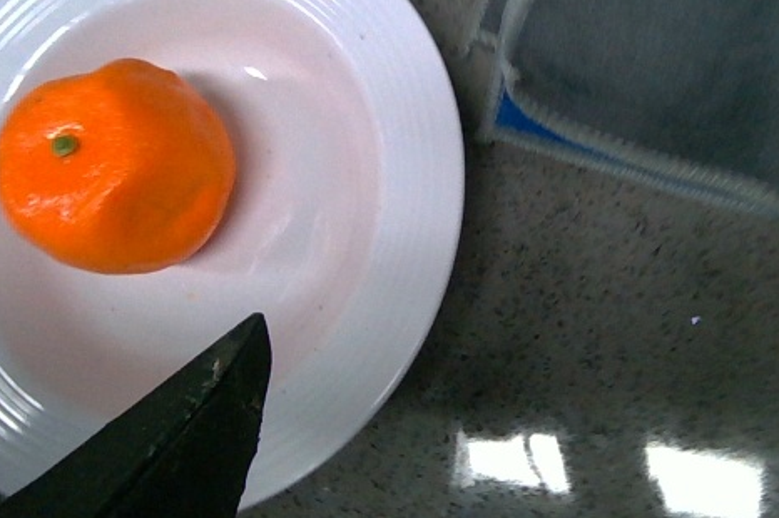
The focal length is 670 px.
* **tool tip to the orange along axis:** 104 millimetres
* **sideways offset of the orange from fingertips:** Left: 120 millimetres
